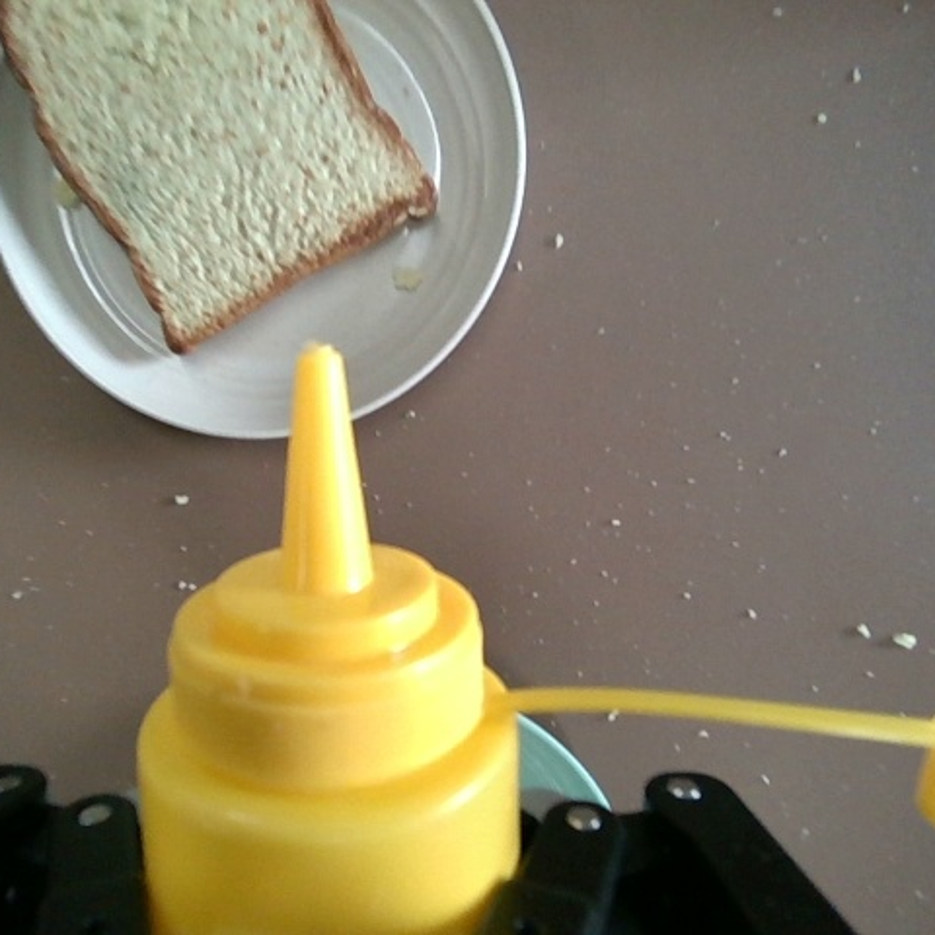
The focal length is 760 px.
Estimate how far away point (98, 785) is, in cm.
33.5
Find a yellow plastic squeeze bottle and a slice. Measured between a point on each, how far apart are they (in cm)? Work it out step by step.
Yellow plastic squeeze bottle: pixel (328, 758), depth ≈ 8.4 cm
Slice: pixel (217, 127), depth ≈ 26.4 cm
Difference in the image plane ≈ 16.4 cm
Depth difference = 26.4 - 8.4 = 18.0 cm
Straight-line distance = √(difference in the image plane² + depth difference²) = √(16.4² + 18.0²) = 24.4 cm
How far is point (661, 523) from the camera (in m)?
0.307
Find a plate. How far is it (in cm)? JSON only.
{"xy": [433, 57], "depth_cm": 27.3}
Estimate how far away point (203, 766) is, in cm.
8.9
